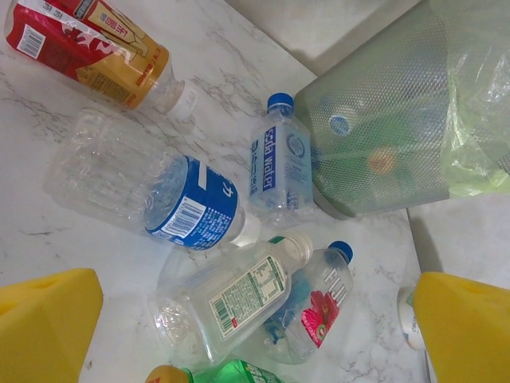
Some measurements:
distance from camera to the upright bottle at x=279, y=163?
(A) 654 millimetres
(B) 944 millimetres
(C) 314 millimetres
(D) 453 millimetres
Answer: (C) 314 millimetres
Looking at this frame, should the TCP go left to align with the blue-label bottle at x=155, y=192?
(A) No
(B) Yes
Answer: (B) Yes
Tell me the gap between the fingertips and the loose liner.
(A) 116 millimetres
(B) 271 millimetres
(C) 76 millimetres
(D) 177 millimetres
Answer: (B) 271 millimetres
What lateral offset do the fingertips have to make up to be aligned with the upright bottle at x=279, y=163?
(A) left by 20 millimetres
(B) right by 20 millimetres
Answer: (B) right by 20 millimetres
